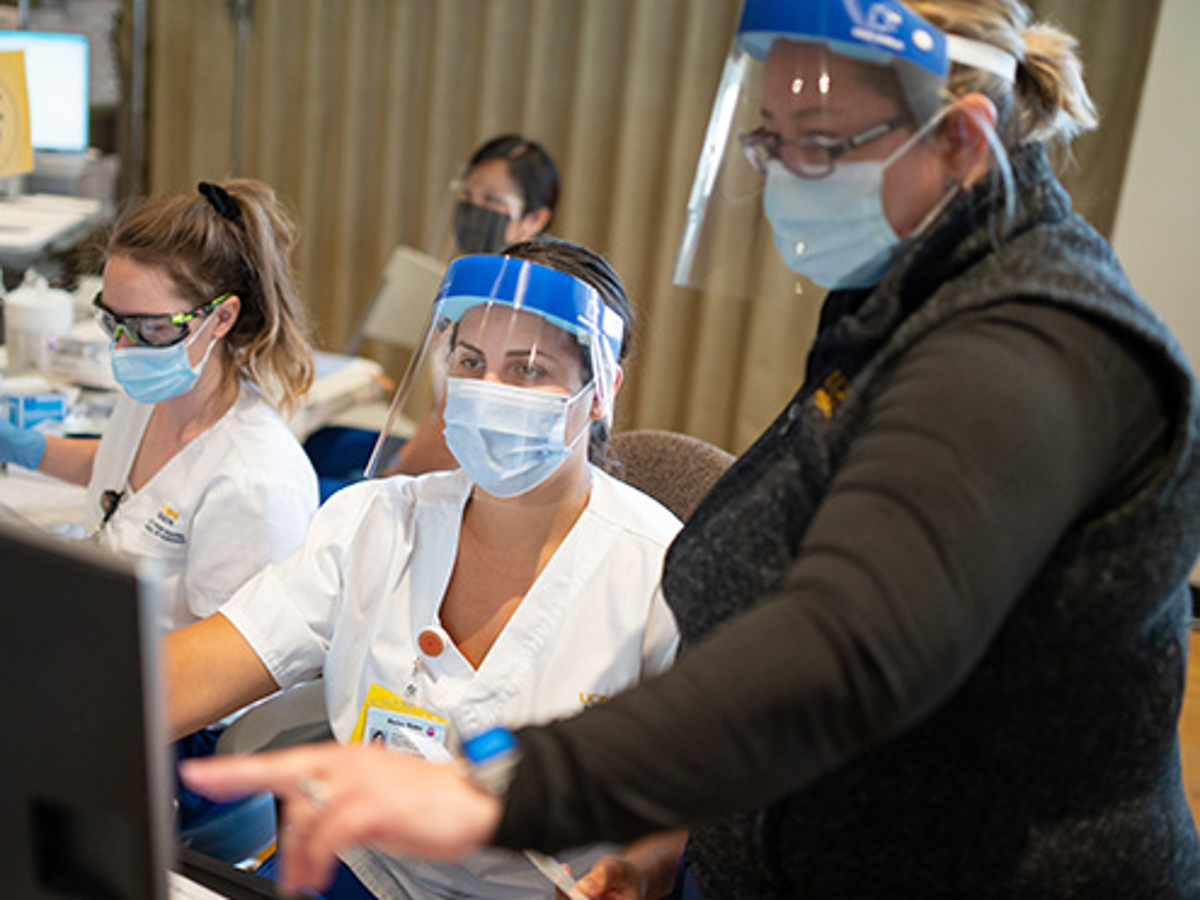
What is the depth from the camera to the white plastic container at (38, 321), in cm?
285.5
